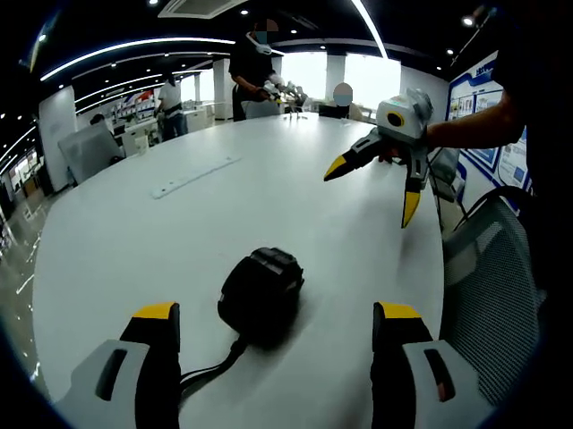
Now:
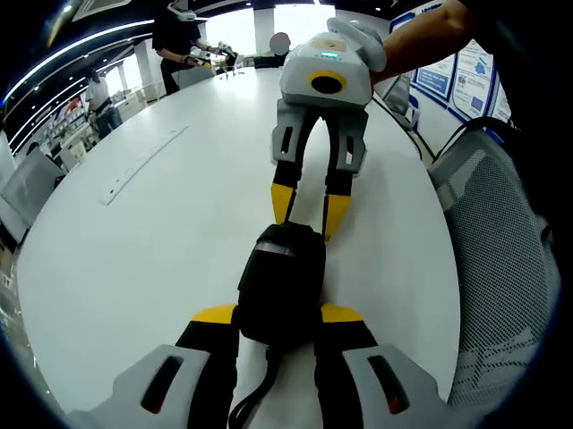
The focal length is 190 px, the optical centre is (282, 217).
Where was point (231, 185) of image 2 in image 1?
[263, 216]
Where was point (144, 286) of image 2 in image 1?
[167, 265]
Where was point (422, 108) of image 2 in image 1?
[468, 179]
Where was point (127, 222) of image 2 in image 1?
[171, 217]
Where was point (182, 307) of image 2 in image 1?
[189, 290]
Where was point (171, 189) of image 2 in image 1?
[215, 205]
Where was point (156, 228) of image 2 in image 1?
[193, 229]
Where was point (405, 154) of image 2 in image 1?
[427, 219]
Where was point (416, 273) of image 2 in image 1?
hidden
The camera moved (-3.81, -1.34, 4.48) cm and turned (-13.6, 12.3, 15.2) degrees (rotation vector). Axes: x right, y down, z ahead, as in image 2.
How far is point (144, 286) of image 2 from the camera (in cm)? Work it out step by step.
Same point in image 1: (167, 265)
Lens distortion: too large to triangulate
Depth by eye ≈ 16.7 cm
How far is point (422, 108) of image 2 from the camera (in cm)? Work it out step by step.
Same point in image 1: (468, 179)
Lens distortion: too large to triangulate
Depth by eye ≈ 189.0 cm
